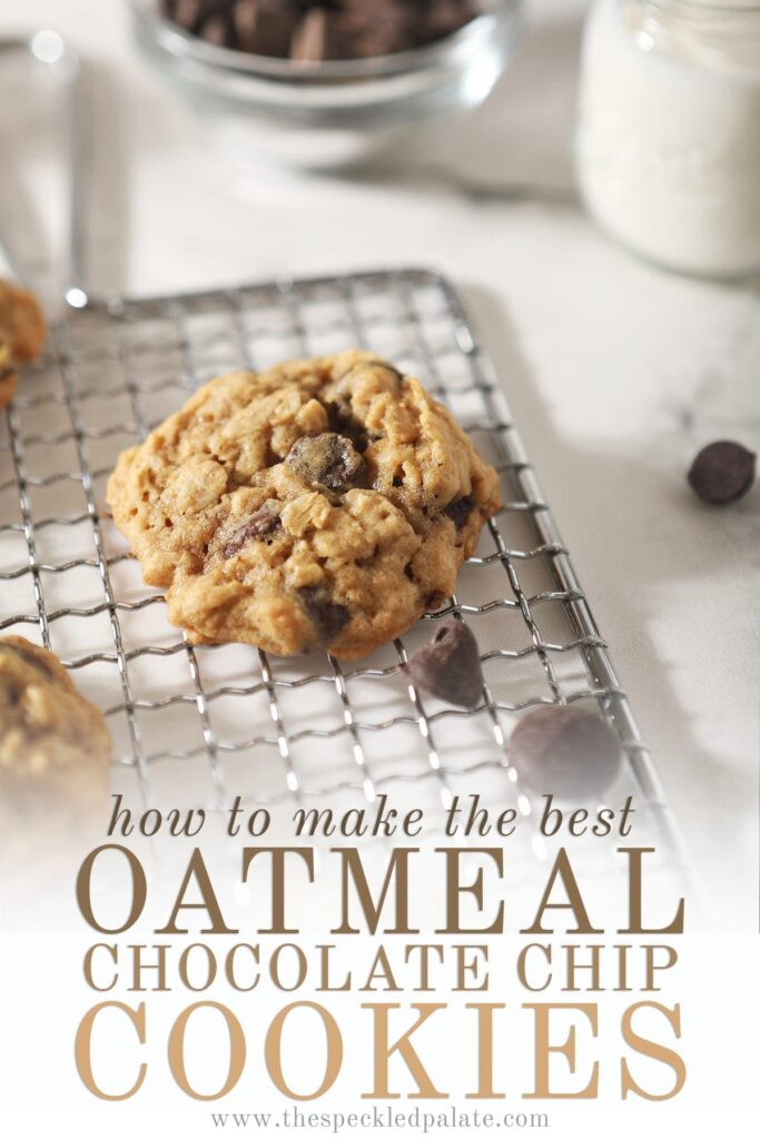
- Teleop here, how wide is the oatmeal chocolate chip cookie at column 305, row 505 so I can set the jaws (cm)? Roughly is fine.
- About 5 centimetres
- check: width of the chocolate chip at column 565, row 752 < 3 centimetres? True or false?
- True
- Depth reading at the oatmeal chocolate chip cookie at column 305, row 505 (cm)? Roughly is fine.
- About 25 centimetres
